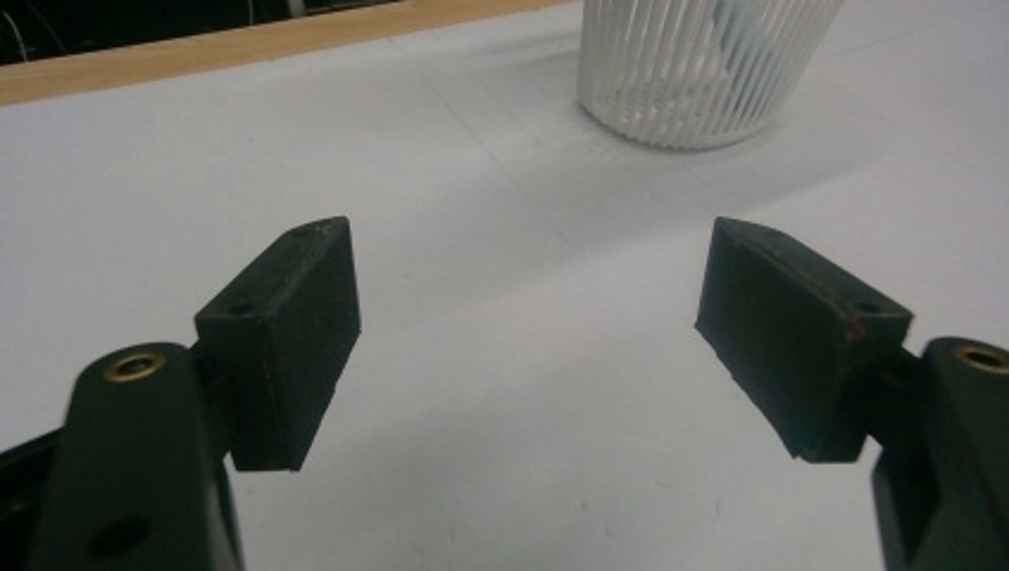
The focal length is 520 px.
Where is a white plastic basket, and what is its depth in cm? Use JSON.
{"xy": [691, 65], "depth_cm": 24.5}
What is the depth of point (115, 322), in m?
0.195
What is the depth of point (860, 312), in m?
0.074
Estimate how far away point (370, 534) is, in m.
0.152
